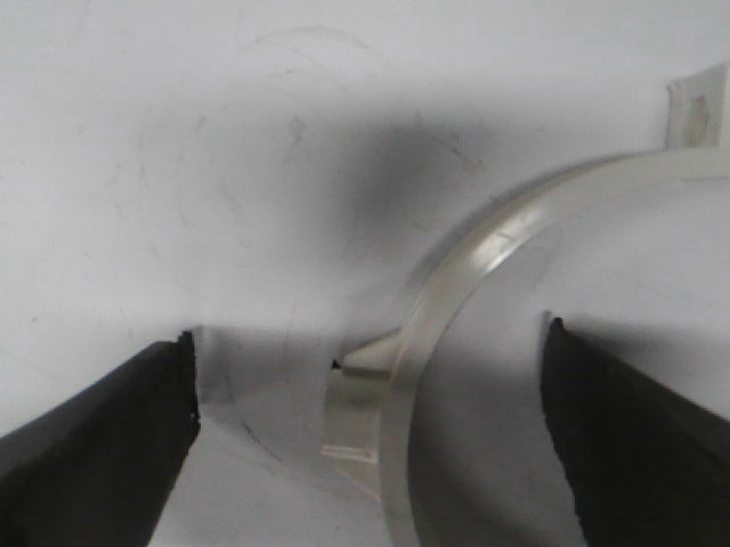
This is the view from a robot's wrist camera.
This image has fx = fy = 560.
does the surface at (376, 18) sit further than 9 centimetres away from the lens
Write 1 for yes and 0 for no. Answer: 1
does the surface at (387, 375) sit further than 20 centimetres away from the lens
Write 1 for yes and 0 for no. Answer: 0
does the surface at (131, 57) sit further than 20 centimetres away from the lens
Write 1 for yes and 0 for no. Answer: 0
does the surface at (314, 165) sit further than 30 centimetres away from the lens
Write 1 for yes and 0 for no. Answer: 0
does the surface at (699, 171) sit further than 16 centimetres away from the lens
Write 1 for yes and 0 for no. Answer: 0
